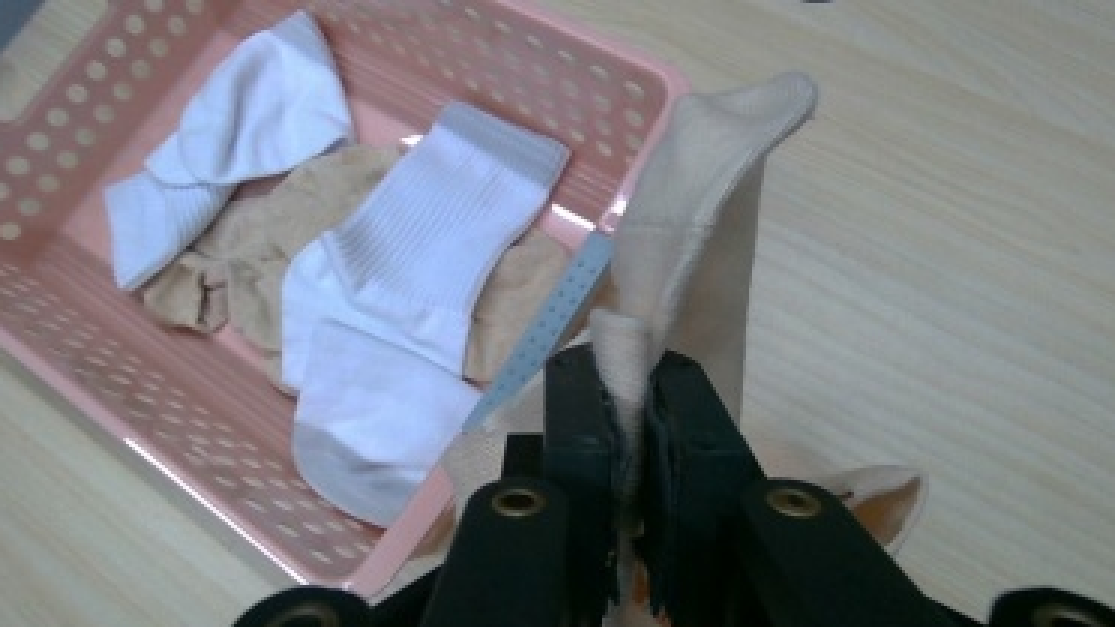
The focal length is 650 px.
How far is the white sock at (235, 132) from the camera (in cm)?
33.0
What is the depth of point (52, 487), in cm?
30.9
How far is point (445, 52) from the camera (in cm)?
29.6
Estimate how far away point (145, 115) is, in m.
0.35
